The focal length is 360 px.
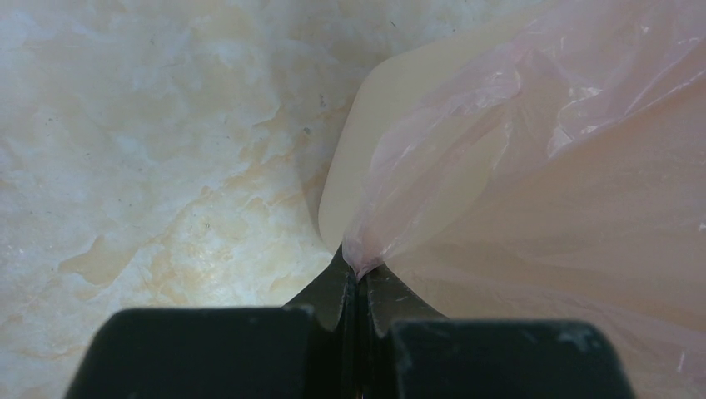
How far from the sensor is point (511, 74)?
19.1 centimetres

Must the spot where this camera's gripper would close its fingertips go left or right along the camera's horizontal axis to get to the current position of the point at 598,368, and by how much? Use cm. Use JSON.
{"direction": "right", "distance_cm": 2.2}

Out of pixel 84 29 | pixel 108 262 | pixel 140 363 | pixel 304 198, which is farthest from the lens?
pixel 304 198

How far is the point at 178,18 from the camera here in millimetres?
227

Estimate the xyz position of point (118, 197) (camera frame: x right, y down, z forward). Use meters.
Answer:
(-0.155, -0.001, 0.230)

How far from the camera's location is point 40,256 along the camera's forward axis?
0.216m

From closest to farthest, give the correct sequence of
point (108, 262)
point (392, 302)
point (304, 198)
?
point (392, 302), point (108, 262), point (304, 198)

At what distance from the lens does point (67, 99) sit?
0.684 ft

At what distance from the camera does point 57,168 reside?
0.697 feet

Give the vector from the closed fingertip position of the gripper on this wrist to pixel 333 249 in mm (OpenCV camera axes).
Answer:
(-21, 23, 154)

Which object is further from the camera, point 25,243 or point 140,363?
point 25,243

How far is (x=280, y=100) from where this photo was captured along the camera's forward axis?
0.267 meters

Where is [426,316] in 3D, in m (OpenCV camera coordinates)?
(0.015, 0.026, 0.079)

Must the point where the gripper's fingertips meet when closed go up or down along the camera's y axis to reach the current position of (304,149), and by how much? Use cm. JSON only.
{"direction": "up", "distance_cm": 5.9}

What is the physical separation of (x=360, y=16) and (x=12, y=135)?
0.789ft

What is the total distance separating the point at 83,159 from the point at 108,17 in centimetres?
8.6

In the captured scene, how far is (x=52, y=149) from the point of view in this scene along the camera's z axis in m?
0.210

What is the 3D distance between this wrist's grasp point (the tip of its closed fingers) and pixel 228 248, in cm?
15.6

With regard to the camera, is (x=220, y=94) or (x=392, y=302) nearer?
(x=392, y=302)

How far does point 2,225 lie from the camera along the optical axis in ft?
0.674

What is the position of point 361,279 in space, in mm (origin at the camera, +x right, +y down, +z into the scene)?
(1, 25, 111)

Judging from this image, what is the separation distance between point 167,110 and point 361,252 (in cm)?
18.6

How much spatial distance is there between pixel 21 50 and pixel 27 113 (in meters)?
0.034

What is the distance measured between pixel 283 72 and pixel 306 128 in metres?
0.044

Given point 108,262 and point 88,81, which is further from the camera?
point 108,262

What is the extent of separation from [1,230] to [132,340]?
253 millimetres

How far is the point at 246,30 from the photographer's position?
9.72 inches
